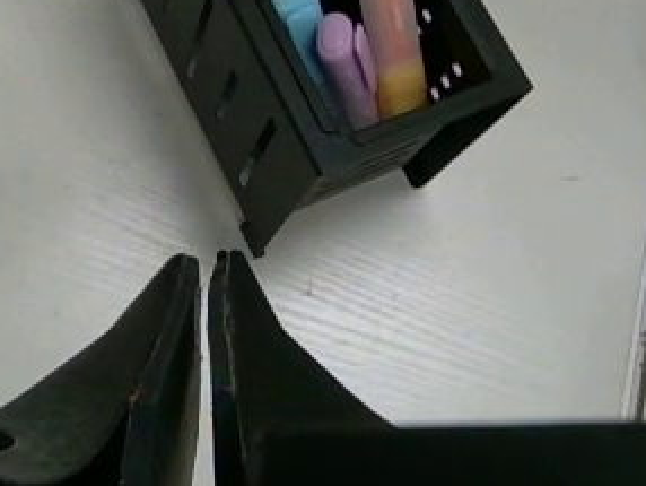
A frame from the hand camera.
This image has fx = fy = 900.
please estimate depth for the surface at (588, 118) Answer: 543 millimeters
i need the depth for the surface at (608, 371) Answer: 502 millimeters
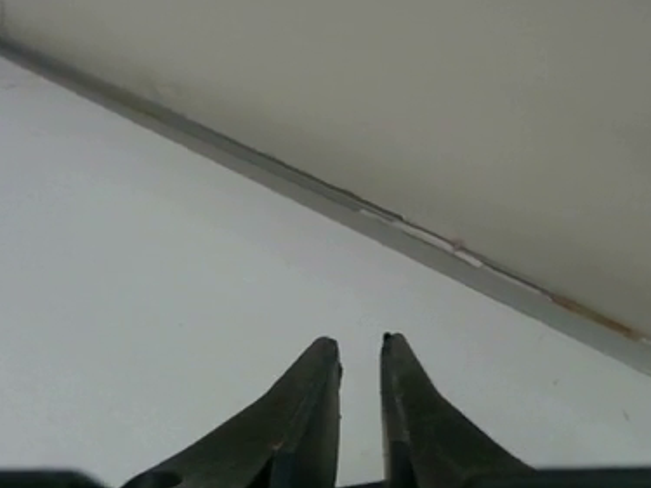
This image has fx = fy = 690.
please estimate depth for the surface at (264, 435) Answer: 91 millimeters
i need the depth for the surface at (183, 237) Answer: 539 millimeters
